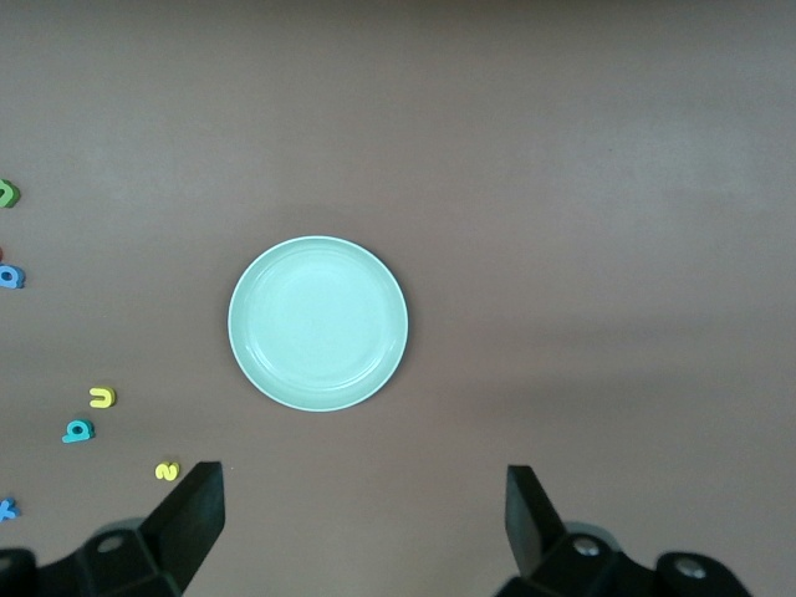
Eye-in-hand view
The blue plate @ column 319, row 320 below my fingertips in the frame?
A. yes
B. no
B.
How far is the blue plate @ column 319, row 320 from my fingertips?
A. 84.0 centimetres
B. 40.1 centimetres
B.
